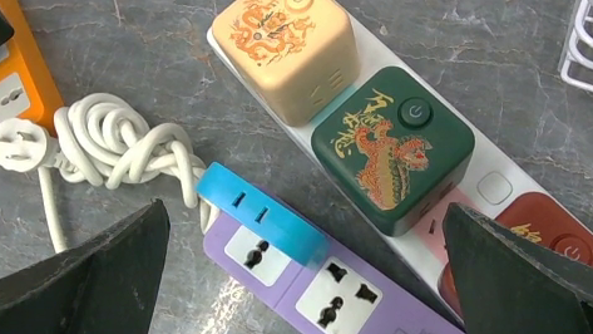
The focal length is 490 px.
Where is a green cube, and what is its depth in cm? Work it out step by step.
Position in the image: (390, 148)
Edge pixels: (345, 192), (440, 103)
Size in pixels = sqrt((440 - 345)^2 + (192 - 103)^2) = 130 px
Actual size: about 5.7 cm
Depth = focal length * actual size / size in pixels = 490 * 5.7 / 130 = 21.5 cm
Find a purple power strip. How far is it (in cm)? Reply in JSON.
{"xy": [352, 312], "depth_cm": 24.7}
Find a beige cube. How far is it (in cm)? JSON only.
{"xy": [283, 35], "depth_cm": 24.1}
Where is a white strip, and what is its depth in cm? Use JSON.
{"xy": [490, 188], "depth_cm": 25.7}
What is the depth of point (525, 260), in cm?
9.7
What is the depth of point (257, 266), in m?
0.26
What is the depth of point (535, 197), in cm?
19.8
